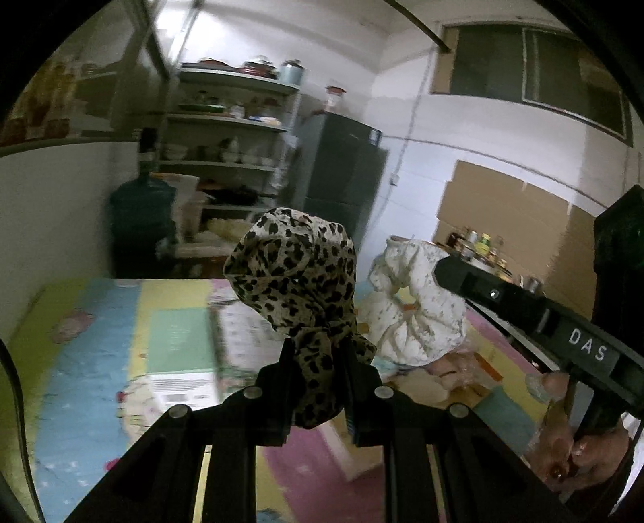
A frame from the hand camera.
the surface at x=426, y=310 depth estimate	13.8 cm.
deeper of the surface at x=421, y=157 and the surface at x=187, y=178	The surface at x=421, y=157.
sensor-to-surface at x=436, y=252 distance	14.0 cm.
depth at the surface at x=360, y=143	178.6 cm.
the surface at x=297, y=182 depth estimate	199.7 cm.
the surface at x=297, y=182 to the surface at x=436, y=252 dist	205.0 cm.
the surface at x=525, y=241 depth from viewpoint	107.4 cm.
